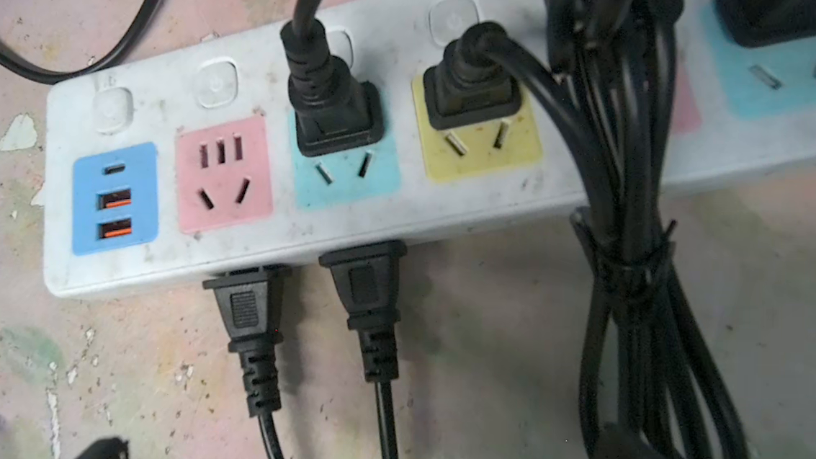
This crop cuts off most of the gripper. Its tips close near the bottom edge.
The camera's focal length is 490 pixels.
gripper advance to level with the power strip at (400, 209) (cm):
6.6
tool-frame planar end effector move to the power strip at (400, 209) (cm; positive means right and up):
[1.5, 1.3]
